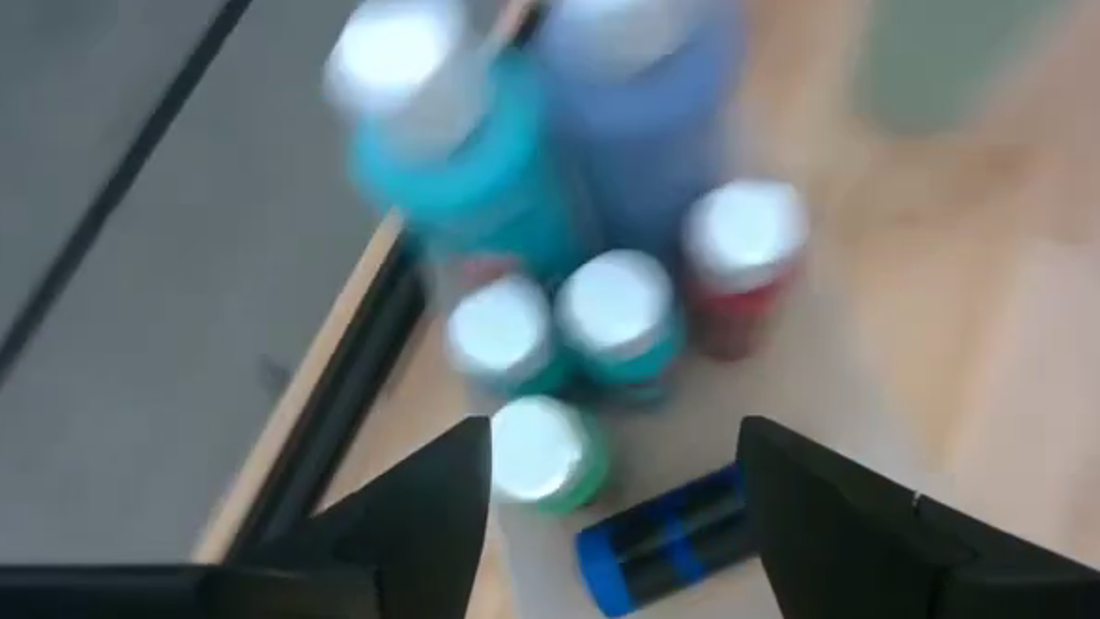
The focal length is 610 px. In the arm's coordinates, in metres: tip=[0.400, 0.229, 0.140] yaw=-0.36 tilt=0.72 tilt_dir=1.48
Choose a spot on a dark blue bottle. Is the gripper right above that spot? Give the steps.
Dark blue bottle: at (665, 537)
Where the gripper would land: (673, 495)
Error right in the image: about -0.003 m
Error up in the image: about -0.014 m
Image right, in the arm's axes = (cos(yaw), sin(yaw)) = (cos(-0.36), sin(-0.36)) = (0.936, -0.352)
Image up, in the arm's axes = (-sin(yaw), cos(yaw)) = (0.352, 0.936)
Move = error right * image right + error up * image up = -0.003 * (0.936, -0.352) + (-0.014) * (0.352, 0.936) = (-0.008, -0.012) m
Goal = tip + move = (0.400, 0.229) + (-0.008, -0.012) = (0.392, 0.217) m
Length of the move = sqrt((-0.008)^2 + (-0.012)^2) = 0.014 m
Lined up (within 0.02 m)? 0.014 < 0.02, so yes
